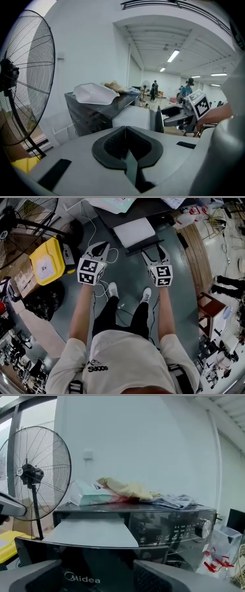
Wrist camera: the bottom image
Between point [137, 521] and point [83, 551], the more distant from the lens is point [137, 521].
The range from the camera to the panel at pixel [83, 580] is 75 millimetres.
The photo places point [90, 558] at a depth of 80 millimetres.
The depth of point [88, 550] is 80 millimetres.
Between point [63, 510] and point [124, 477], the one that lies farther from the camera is point [124, 477].
